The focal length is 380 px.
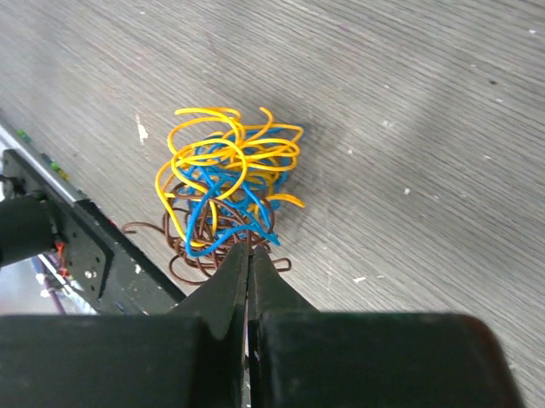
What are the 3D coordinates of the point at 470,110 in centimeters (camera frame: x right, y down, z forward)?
(8.4, -4.0, 16.3)

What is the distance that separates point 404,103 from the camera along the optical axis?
6.97 inches

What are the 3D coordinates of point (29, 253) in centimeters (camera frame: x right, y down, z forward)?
(-23.9, 4.8, 35.5)

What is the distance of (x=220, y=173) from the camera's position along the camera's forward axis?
0.618ft

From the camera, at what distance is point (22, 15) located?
0.34m

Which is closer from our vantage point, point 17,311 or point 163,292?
point 163,292

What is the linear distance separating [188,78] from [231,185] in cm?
9.6

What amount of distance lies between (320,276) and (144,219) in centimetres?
16.2

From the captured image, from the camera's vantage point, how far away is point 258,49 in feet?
0.69

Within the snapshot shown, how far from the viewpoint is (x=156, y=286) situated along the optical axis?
32.3 cm

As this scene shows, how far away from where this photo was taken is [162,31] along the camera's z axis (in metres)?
0.25

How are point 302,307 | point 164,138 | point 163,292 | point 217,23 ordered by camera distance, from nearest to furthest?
point 302,307
point 217,23
point 164,138
point 163,292

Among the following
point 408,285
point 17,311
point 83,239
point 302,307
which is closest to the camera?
point 302,307

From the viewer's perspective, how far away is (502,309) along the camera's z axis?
0.18 metres

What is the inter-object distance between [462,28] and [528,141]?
53mm

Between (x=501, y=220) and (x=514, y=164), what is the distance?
0.98 inches

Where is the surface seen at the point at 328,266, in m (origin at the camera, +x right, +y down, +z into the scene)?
(0.033, 0.036, 0.222)

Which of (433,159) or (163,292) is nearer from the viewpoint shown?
(433,159)

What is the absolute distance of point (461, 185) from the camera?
0.17 m

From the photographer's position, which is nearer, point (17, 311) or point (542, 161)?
point (542, 161)

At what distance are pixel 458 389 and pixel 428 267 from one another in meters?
0.17

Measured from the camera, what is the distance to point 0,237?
0.33 metres

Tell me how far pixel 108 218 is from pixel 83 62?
14.1 centimetres
